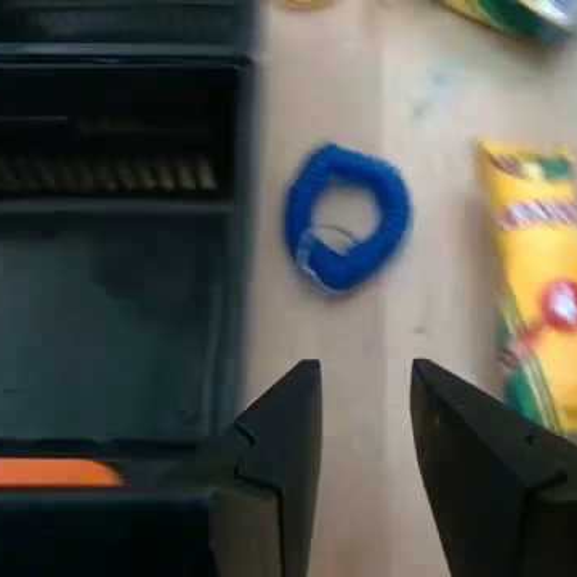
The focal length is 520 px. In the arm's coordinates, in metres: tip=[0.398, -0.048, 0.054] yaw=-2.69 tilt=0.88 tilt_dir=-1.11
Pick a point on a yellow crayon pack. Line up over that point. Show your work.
Yellow crayon pack: at (550, 303)
Going straight down, the gripper lands at: (350, 439)
Offset right in the picture ≈ 0.056 m
Offset up in the picture ≈ 0.032 m
Picture right, in the arm's axes = (cos(yaw), sin(yaw)) = (cos(-2.69), sin(-2.69)) = (-0.900, -0.436)
Picture up, in the arm's axes = (-sin(yaw), cos(yaw)) = (0.436, -0.900)
Move = offset right * picture right + offset up * picture up = 0.056 * (-0.900, -0.436) + 0.032 * (0.436, -0.900) = (-0.036, -0.053) m
New position = tip + move = (0.398, -0.048) + (-0.036, -0.053) = (0.362, -0.101) m
Distance to move = sqrt((-0.036)^2 + (-0.053)^2) = 0.064 m
Already lined up (within 0.02 m)? 0.064 >= 0.02, so no
